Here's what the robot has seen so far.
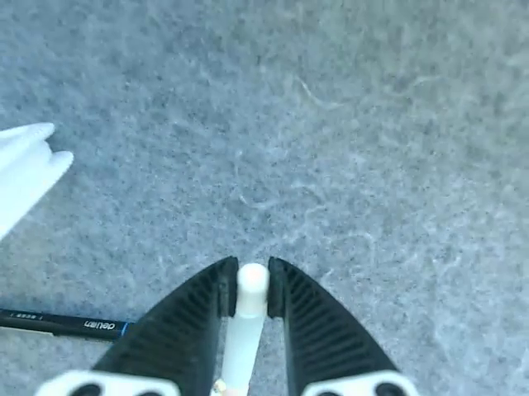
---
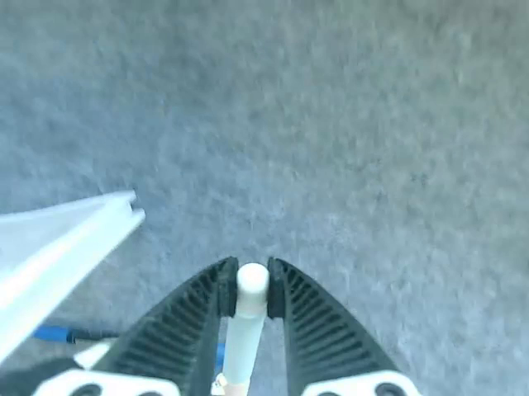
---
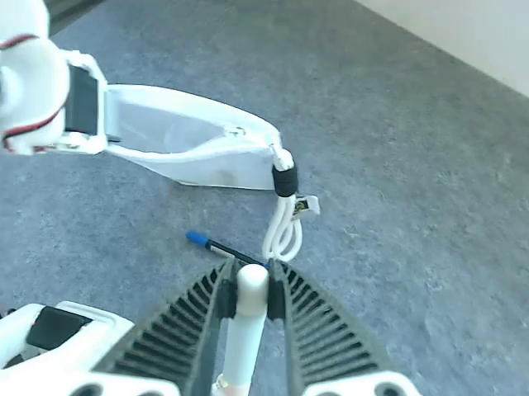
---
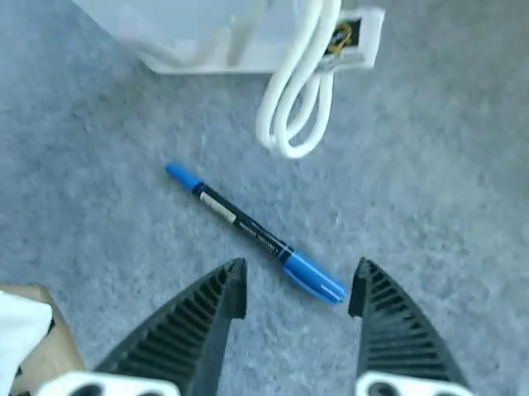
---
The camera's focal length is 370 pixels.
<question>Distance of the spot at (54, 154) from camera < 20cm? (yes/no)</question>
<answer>no</answer>
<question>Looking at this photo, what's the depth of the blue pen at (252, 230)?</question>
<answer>22.4cm</answer>
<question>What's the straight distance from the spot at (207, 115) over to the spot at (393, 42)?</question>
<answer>15.8cm</answer>
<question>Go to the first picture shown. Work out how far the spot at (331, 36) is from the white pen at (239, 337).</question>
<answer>12.9cm</answer>
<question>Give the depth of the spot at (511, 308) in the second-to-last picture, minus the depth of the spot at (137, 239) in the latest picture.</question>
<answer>11.1cm</answer>
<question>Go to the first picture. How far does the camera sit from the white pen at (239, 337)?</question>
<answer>13.6cm</answer>
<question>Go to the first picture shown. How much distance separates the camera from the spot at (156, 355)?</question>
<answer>8.4cm</answer>
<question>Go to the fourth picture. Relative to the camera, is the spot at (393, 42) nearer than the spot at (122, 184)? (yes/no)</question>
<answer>no</answer>
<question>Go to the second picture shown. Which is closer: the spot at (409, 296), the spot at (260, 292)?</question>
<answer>the spot at (260, 292)</answer>
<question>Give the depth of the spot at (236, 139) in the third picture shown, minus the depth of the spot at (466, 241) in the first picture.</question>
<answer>5.7cm</answer>
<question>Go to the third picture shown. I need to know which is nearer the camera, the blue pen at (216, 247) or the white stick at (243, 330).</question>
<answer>the white stick</answer>
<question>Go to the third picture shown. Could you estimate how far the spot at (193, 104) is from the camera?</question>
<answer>22.9cm</answer>
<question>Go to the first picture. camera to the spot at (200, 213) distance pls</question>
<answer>17.9cm</answer>
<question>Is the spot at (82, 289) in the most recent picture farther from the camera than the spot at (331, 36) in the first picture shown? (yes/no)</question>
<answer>yes</answer>
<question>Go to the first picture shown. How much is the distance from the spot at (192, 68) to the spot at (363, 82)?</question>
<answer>7.6cm</answer>
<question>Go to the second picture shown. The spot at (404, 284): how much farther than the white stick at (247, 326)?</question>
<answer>10.7cm</answer>
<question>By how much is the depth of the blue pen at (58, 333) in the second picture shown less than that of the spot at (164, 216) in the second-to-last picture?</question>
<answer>15.2cm</answer>
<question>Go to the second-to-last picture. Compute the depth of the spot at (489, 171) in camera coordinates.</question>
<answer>40.8cm</answer>
